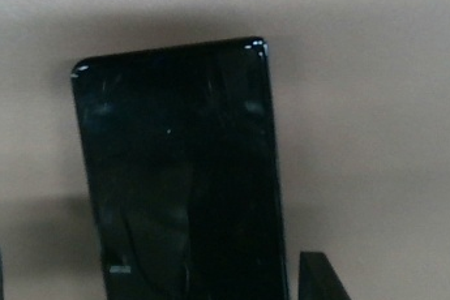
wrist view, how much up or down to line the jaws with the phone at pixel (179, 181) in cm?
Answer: Up by 2.0 centimetres.
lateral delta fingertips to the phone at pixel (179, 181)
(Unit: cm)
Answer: Right by 0.8 centimetres.
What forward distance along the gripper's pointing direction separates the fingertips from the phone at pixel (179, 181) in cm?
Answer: 2.2 centimetres.
